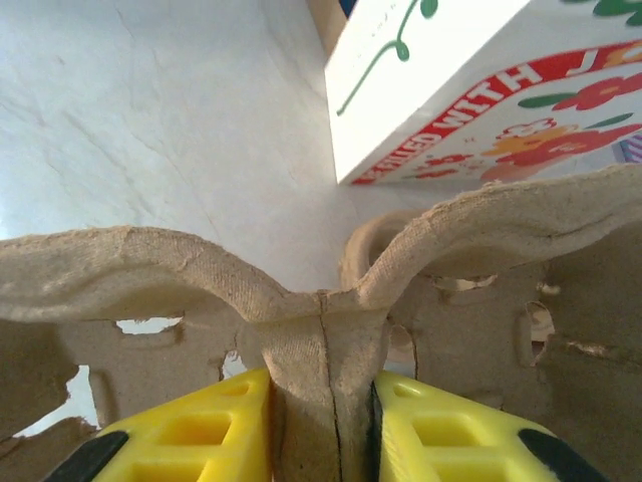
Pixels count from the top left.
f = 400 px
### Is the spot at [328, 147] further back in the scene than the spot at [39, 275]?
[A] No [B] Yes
B

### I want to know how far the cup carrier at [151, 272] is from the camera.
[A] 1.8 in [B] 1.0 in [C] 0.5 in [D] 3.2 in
D

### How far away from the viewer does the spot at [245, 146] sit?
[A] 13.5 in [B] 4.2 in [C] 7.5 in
A

